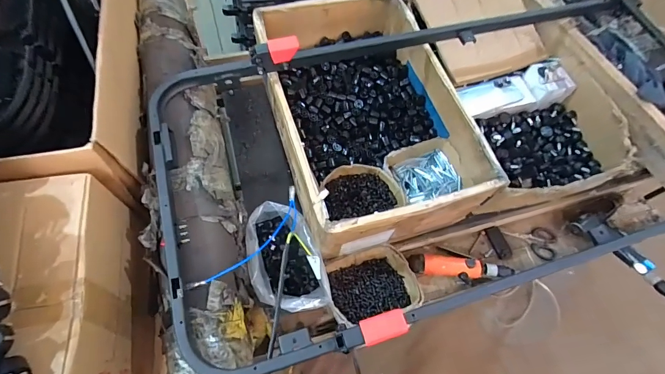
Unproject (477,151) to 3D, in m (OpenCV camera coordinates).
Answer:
(0.271, -0.067, 0.669)

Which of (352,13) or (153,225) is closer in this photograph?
(153,225)

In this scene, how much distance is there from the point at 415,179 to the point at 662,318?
838mm

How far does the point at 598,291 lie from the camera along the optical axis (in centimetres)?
118.7

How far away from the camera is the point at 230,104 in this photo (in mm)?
859

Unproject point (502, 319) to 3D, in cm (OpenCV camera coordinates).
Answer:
(63.3, 49.0, 135.7)

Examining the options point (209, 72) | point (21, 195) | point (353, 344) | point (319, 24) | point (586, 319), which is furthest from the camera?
point (586, 319)

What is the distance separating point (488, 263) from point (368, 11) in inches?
24.91

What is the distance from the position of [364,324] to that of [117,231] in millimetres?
390

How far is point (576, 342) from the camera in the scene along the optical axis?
1.268 m

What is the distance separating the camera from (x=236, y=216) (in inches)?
23.21

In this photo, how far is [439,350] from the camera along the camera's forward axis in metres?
1.308

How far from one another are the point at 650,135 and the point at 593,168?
11.9 centimetres

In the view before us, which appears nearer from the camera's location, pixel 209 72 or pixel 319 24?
pixel 209 72

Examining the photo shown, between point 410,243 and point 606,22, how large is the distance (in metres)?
0.731

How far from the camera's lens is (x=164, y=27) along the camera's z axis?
27.04 inches

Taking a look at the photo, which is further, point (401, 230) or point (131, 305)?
point (401, 230)

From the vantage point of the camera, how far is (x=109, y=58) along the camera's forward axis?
0.557 m

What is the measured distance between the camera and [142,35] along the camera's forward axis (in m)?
0.689

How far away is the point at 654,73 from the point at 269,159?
86.0 centimetres

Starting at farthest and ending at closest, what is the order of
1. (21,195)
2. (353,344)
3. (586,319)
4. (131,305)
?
(586,319), (131,305), (21,195), (353,344)

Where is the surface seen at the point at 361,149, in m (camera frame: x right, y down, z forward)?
(0.064, -0.085, 0.793)

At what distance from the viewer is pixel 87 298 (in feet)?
1.421
